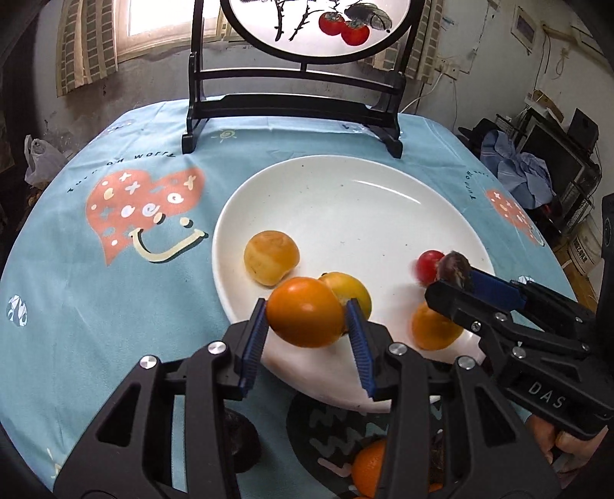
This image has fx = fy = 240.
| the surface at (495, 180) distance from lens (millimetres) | 390 |
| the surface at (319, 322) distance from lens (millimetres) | 99 |
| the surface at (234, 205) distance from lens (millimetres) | 187 |
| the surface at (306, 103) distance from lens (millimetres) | 350 |
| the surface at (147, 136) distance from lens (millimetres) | 313 |
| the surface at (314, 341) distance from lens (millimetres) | 101 |
